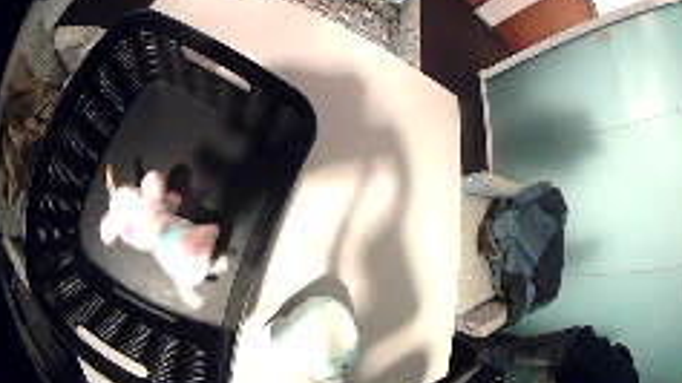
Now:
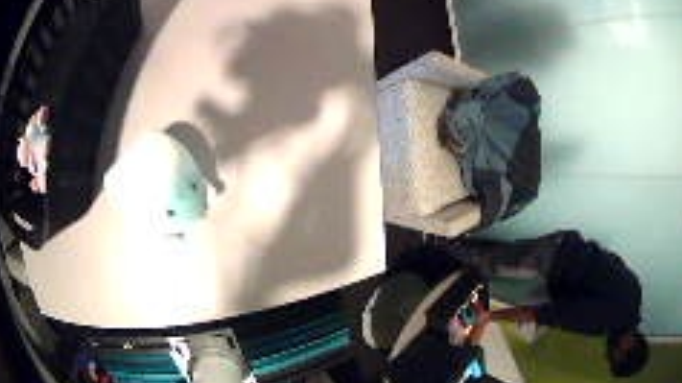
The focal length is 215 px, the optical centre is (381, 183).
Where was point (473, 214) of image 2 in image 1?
[500, 315]
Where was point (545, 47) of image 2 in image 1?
[569, 146]
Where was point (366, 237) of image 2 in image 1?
[441, 350]
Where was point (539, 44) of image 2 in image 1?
[564, 144]
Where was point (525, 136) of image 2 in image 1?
[551, 245]
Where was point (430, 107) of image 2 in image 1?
[473, 218]
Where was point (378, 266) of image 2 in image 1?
[442, 374]
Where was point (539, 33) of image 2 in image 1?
[564, 133]
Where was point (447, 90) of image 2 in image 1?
[487, 200]
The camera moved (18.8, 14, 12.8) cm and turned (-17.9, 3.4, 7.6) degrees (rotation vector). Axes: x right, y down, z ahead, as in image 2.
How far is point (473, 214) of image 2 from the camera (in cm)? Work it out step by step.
Same point in image 1: (500, 315)
Lens distortion: too large to triangulate
Depth ≈ 96.9 cm
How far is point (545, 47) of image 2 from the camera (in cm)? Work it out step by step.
Same point in image 1: (569, 146)
Lens distortion: too large to triangulate
Depth ≈ 121.9 cm
